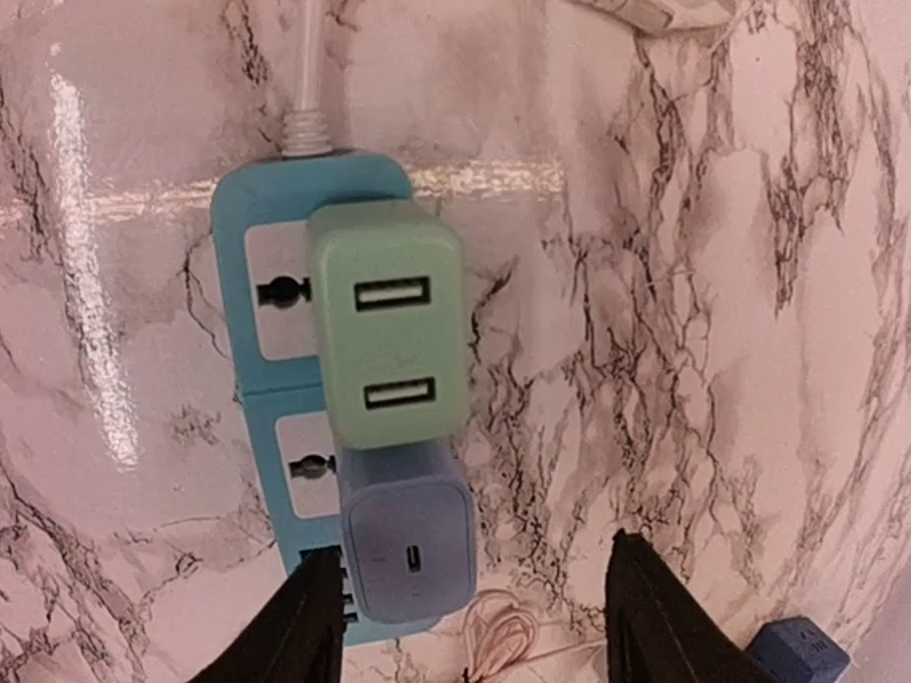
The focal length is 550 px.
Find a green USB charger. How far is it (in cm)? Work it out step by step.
Location: (388, 298)
Endpoints: (317, 329), (466, 318)
Span in the image = √((466 - 317)² + (329 - 318)²) = 149 px
Actual span ≈ 2.5 cm
Distance from the camera = focal length · actual span / span in the image = 550 · 2.5 / 149 = 9.2 cm
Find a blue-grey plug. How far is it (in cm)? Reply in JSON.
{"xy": [405, 499], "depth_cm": 10.3}
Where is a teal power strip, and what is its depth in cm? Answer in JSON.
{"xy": [277, 191], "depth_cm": 12.1}
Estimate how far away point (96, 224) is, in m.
0.136
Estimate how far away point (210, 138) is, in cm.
14.0
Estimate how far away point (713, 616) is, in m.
0.275
